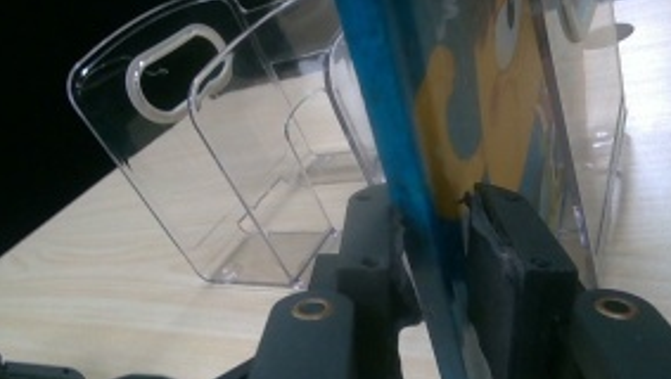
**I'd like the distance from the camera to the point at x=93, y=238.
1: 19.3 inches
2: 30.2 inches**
1

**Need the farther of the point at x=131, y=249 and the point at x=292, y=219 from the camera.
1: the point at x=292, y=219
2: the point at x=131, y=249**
2

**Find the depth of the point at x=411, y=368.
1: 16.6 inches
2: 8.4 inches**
2

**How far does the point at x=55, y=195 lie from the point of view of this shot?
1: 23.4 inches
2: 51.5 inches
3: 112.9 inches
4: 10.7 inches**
2

